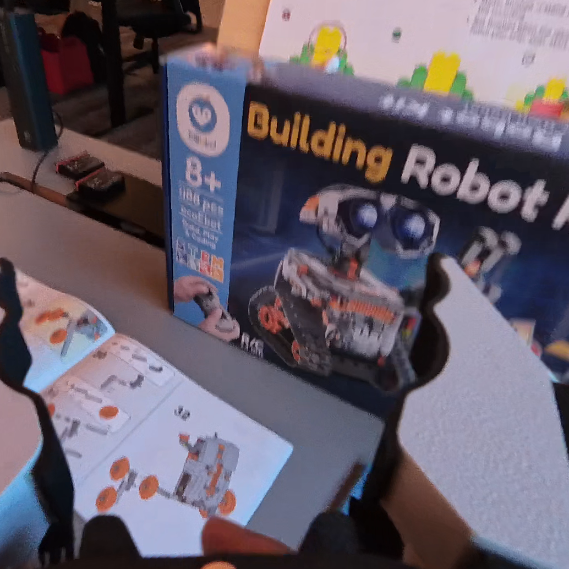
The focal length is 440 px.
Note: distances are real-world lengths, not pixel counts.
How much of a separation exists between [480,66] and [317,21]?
4.79 inches

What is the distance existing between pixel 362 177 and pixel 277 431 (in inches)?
7.75

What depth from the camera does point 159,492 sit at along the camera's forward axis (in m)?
0.287

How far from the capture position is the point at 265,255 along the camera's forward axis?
321 mm

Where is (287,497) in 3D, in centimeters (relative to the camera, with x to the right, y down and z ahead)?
(-0.1, 14.4, 30.3)

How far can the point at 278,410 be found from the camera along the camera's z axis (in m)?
0.354

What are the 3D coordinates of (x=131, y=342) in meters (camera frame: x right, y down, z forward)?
(-0.136, 0.051, 0.372)

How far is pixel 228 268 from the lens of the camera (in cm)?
34.5

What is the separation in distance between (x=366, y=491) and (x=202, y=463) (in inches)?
4.45

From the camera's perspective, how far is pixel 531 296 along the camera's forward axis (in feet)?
0.834

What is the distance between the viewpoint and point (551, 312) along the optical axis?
0.834 feet

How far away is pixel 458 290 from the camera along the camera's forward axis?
11.5 centimetres

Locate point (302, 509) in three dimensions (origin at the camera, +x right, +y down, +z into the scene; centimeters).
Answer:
(0.9, 15.0, 29.8)

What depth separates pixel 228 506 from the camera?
0.290 m

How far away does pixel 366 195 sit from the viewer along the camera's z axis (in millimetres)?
262
